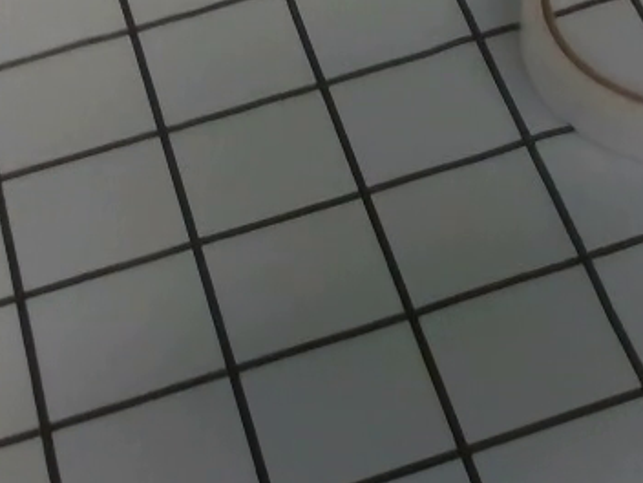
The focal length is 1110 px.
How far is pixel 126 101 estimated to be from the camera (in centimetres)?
36.8

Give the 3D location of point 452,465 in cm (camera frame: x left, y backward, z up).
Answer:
(-3.4, -28.9, -5.9)

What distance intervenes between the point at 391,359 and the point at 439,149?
0.075 m

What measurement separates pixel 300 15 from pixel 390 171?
0.238ft

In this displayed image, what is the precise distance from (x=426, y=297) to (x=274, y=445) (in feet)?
0.202

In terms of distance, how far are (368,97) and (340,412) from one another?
0.111 meters

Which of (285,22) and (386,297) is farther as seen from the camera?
(285,22)

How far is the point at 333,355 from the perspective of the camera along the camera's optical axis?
0.310 meters

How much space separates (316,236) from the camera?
0.333 m

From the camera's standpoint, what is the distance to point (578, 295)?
1.028 feet

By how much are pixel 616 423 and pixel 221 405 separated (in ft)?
0.351

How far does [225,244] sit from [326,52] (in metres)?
0.080

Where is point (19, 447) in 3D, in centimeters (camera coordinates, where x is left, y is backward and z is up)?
(8.1, -30.3, -5.6)

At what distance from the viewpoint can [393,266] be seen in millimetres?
325

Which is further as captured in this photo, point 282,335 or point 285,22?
point 285,22

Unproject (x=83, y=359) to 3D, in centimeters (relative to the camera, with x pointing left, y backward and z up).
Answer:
(6.7, -31.7, -3.3)

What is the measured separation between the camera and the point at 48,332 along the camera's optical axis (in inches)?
12.70

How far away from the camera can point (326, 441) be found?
29.6cm

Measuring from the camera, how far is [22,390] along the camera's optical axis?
1.026 feet

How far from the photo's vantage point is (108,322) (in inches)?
12.69

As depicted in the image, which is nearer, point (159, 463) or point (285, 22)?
point (159, 463)
